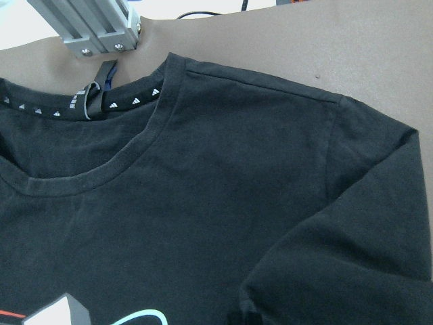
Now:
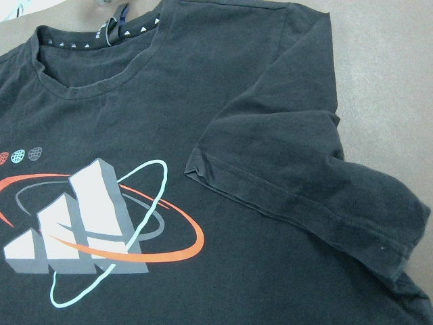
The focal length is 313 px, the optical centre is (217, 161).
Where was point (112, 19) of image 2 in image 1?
[94, 85]
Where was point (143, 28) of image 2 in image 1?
[136, 100]
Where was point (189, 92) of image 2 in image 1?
[200, 207]
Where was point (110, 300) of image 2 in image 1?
out of view
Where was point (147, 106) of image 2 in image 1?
[139, 221]
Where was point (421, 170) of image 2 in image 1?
out of view
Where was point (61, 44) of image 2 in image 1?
[22, 106]
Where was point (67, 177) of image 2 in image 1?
[20, 320]
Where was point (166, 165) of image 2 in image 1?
[166, 321]
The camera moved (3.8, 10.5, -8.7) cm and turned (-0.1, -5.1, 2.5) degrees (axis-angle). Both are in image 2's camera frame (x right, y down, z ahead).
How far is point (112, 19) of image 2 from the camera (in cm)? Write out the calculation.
In image 1: (94, 85)
Lens distortion: small
Without the rotation = (94, 85) rotated by (0.1, 5.1, -2.5) degrees = (122, 91)
Parallax in y = 91 - 19 = 72 px
Pixels from centre = 91 - 161 = -70 px
Depth = (focal length · move down - pixels from centre · move ahead) / parallax = (313 · 10.5 - (-70) · (-8.7)) / 72 = (3286.5 - 609) / 72 = 2677.5 / 72 = 37.2 cm
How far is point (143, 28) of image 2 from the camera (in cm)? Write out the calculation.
In image 1: (136, 100)
Lens distortion: small
Without the rotation = (136, 100) rotated by (0.1, 5.1, -2.5) degrees = (163, 104)
Parallax in y = 104 - 28 = 76 px
Pixels from centre = 104 - 161 = -57 px
Depth = (focal length · move down - pixels from centre · move ahead) / parallax = (313 · 10.5 - (-57) · (-8.7)) / 76 = (3286.5 - 495.9) / 76 = 2790.6 / 76 = 36.7 cm
